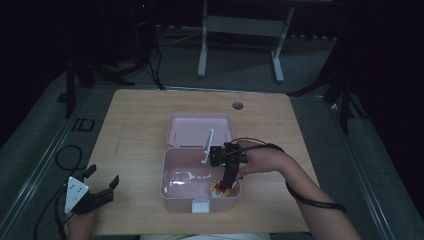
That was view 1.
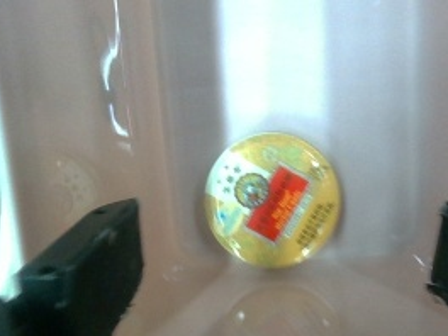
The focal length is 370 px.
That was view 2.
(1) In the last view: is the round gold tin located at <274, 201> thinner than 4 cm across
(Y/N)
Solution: N
